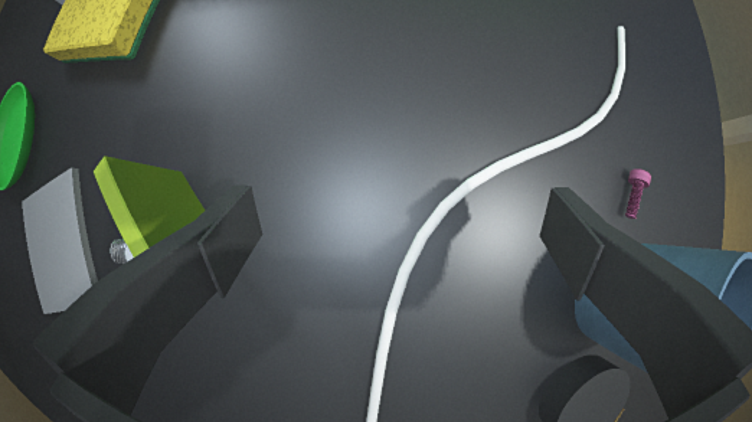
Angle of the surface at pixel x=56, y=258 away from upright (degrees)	90 deg
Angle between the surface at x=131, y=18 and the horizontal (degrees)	89 deg
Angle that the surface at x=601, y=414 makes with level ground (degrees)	0 deg
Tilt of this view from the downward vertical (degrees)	1 deg
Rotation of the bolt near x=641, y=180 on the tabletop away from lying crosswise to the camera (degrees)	66 deg
